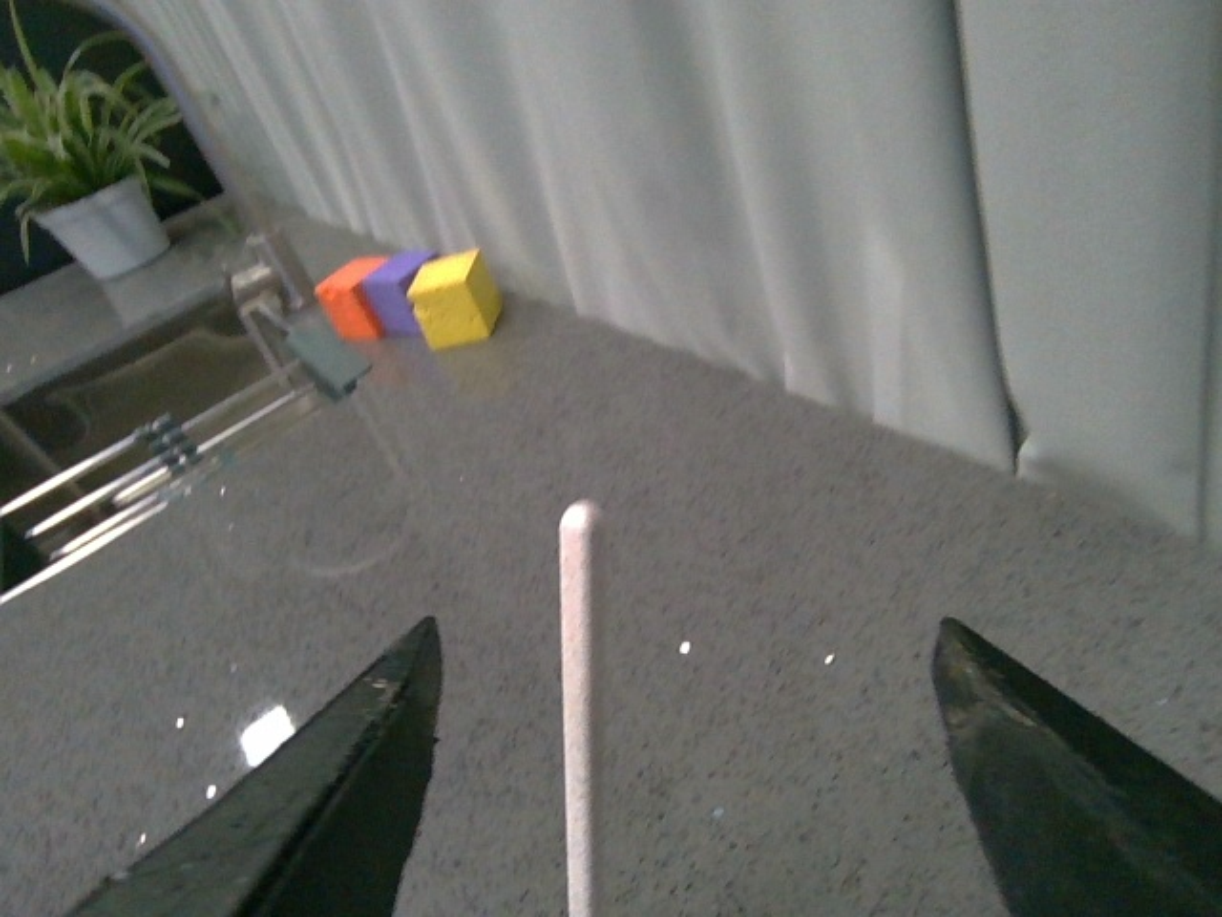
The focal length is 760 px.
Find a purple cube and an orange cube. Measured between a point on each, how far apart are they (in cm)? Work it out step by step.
Purple cube: pixel (401, 287), depth: about 68.3 cm
Orange cube: pixel (348, 298), depth: about 71.8 cm
Gap across the image: about 6.1 cm
Depth gap = 71.8 - 68.3 = 3.5 cm
Straight-line distance = sqrt(gap across the image^2 + depth gap^2) = sqrt(6.1^2 + 3.5^2) = 7.0 cm
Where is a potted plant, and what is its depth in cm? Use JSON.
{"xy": [96, 172], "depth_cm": 110.1}
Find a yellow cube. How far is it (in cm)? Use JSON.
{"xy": [455, 302], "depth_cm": 66.0}
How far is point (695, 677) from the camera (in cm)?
35.4
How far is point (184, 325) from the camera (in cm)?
100.3
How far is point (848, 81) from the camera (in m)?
0.341
